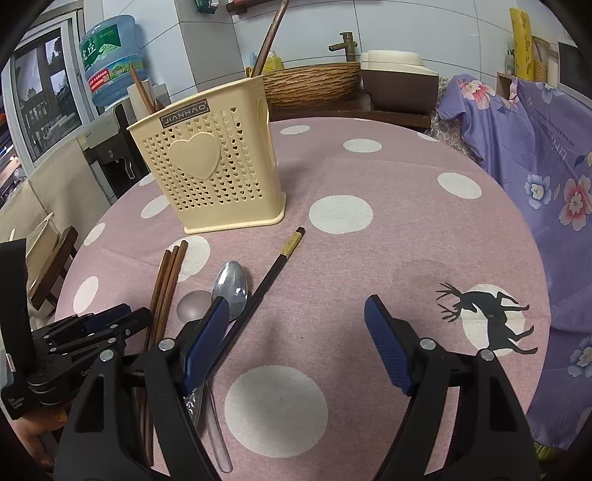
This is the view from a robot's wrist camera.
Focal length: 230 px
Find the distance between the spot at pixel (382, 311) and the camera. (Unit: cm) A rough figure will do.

around 10 cm

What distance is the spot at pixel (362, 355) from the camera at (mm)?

around 139 mm

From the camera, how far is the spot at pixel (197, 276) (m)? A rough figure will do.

around 0.22 m

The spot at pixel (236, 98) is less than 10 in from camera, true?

yes

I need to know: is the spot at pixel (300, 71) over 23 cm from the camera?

yes

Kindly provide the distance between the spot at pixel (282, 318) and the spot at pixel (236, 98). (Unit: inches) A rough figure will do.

around 7 in

